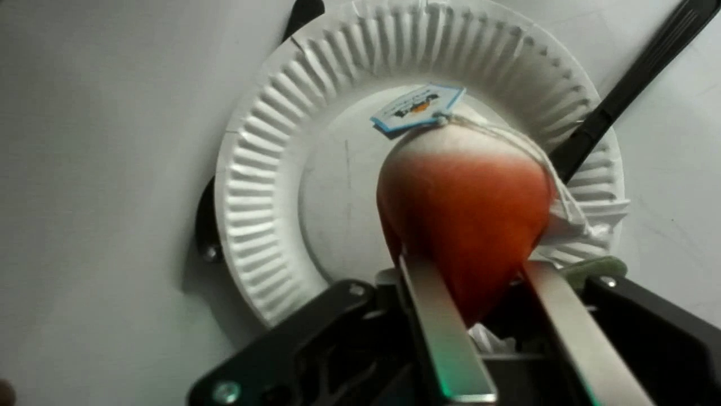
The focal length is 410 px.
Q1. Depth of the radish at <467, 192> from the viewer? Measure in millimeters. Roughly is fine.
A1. approx. 119 millimetres

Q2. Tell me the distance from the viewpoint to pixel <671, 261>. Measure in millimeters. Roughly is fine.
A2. approx. 256 millimetres

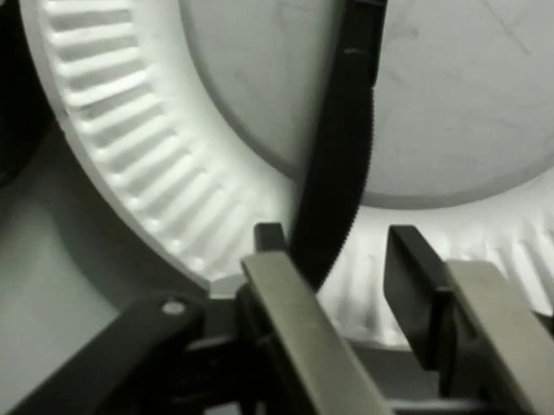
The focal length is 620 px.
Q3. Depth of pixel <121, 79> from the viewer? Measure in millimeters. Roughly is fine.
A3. approx. 184 millimetres

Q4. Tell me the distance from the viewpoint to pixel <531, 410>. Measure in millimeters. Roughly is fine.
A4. approx. 90 millimetres

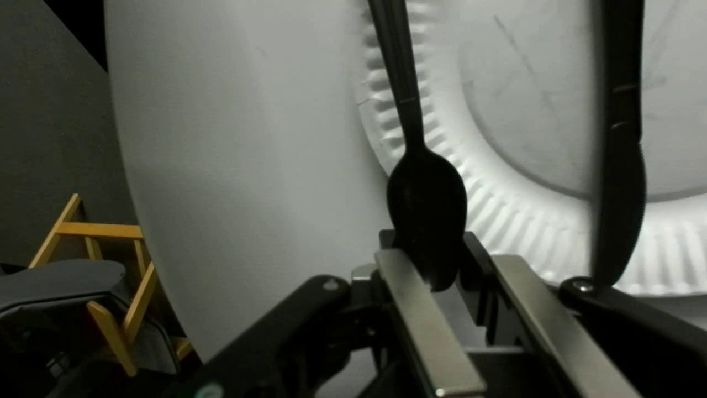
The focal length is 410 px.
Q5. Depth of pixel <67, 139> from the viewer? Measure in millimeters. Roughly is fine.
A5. approx. 1574 millimetres

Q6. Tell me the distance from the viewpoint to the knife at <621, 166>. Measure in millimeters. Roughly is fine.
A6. approx. 177 millimetres

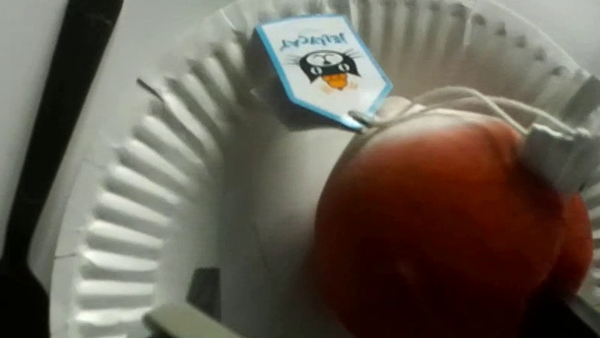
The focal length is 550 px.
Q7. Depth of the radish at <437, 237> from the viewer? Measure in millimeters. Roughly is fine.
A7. approx. 132 millimetres

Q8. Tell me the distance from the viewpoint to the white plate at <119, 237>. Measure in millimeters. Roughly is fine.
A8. approx. 178 millimetres

